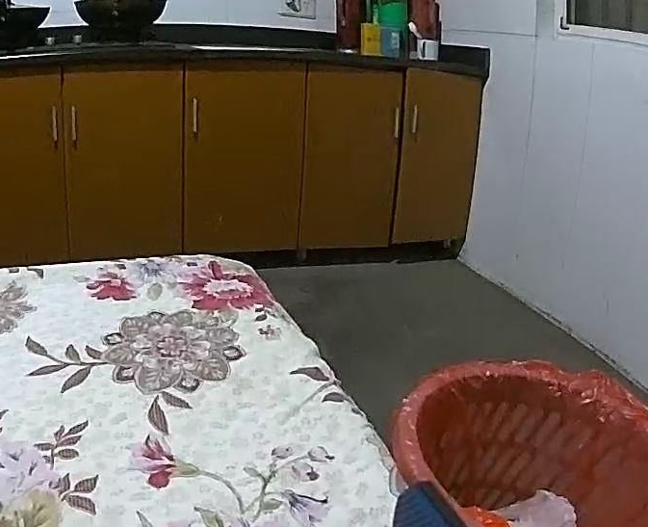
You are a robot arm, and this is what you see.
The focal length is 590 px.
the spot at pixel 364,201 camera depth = 2.17 meters
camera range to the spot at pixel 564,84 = 1.84 meters
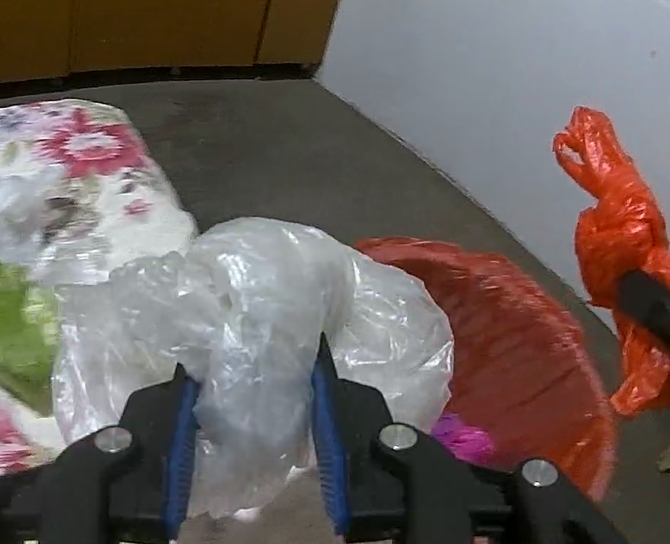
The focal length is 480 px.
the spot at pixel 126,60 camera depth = 1.50 meters
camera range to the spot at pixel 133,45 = 1.47 meters
